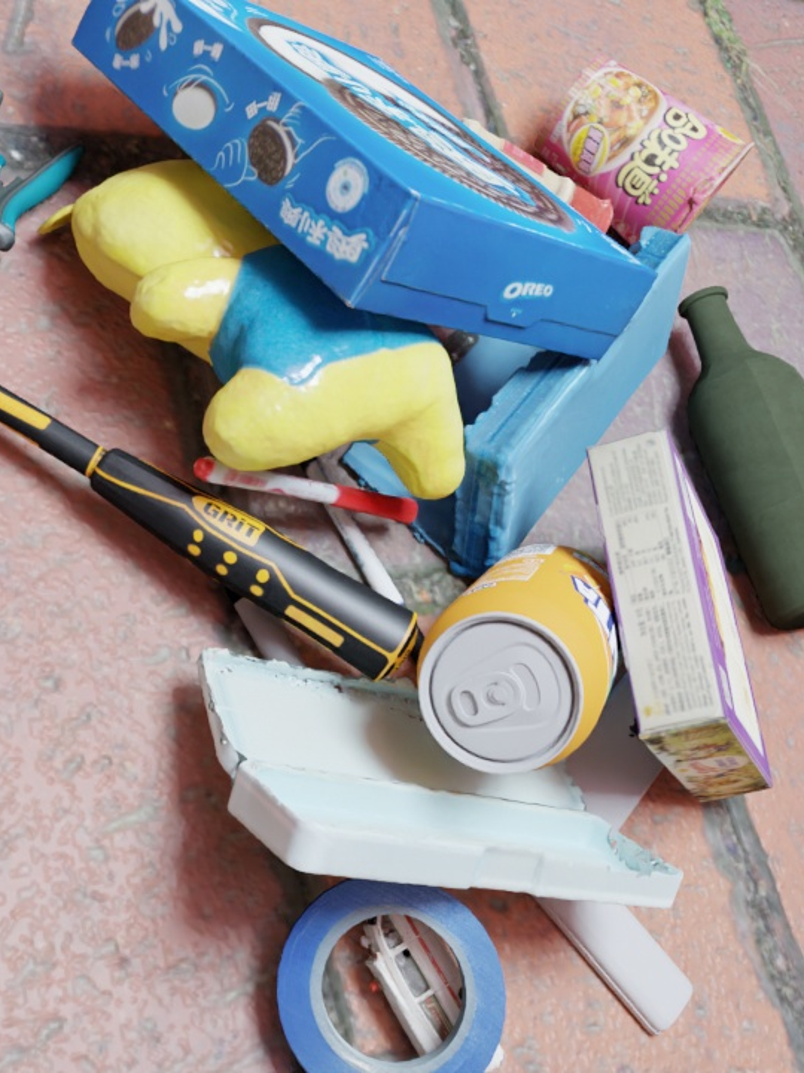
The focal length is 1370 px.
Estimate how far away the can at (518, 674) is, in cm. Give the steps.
Endpoints: (522, 546), (521, 773)
Actual span ≈ 10.2 cm
Apparent span = √((522 - 521)² + (773 - 546)²) = 227 px
Distance = focal length × actual span / apparent span = 1370 × 10.2 / 227 = 61.6 cm
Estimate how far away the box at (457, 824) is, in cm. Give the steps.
Endpoints: (227, 775), (678, 870)
Actual span ≈ 19.7 cm
Apparent span = √((678 - 227)² + (870 - 775)²) = 461 px
Distance = focal length × actual span / apparent span = 1370 × 19.7 / 461 = 58.5 cm
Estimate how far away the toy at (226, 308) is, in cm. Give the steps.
Endpoints: (62, 208), (455, 492)
Actual span ≈ 22.5 cm
Apparent span = √((455 - 62)² + (492 - 208)²) = 485 px
Distance = focal length × actual span / apparent span = 1370 × 22.5 / 485 = 63.6 cm
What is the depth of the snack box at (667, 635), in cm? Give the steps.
Endpoints: (637, 435), (715, 798)
Actual span ≈ 18.0 cm
Apparent span = √((715 - 637)² + (798 - 435)²) = 371 px
Distance = focal length × actual span / apparent span = 1370 × 18.0 / 371 = 66.5 cm
